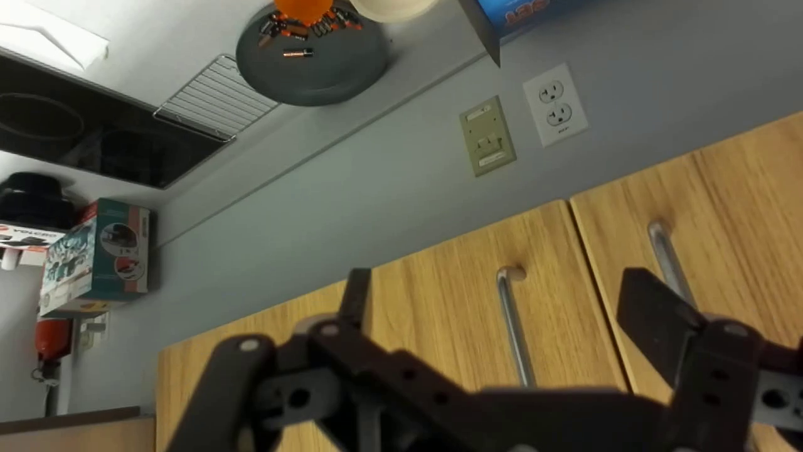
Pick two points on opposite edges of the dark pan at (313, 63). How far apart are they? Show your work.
Actual size ~ 25.8 cm
Edge pixels: (236, 49), (385, 68)
Size in pixels = sqrt((385 - 236)**2 + (68 - 49)**2) = 150 px
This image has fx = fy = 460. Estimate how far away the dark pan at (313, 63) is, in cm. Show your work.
Distance from the camera = focal length * actual size / size in pixels = 460 * 25.8 / 150 = 79.1 cm
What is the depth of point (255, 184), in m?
1.036
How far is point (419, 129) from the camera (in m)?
0.803
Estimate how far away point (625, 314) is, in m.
0.156
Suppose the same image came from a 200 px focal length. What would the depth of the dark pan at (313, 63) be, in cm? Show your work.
Distance from the camera = focal length * actual size / size in pixels = 200 * 25.8 / 150 = 34.4 cm
